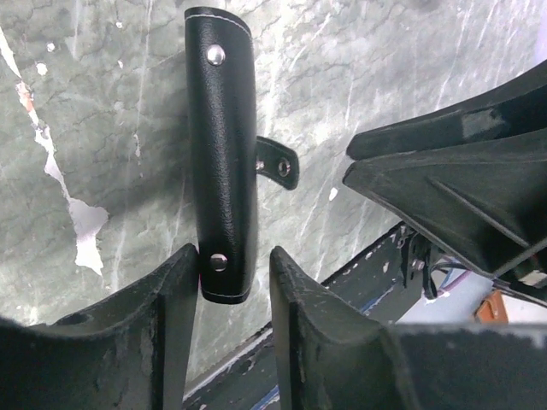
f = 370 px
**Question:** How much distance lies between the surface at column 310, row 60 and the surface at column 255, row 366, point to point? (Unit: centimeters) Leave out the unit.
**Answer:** 21.6

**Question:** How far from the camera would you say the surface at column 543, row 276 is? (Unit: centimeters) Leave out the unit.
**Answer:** 16.7

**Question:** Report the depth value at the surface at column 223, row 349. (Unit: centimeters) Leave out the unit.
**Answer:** 24.4

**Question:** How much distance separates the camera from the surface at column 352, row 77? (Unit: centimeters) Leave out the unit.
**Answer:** 26.0

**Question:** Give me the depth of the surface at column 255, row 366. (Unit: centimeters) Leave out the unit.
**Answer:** 27.2

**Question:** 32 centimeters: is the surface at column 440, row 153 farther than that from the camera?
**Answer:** Nope.

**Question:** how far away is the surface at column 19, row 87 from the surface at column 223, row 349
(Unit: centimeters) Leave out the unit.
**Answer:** 19.1

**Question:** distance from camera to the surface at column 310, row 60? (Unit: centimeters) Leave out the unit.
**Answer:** 22.8

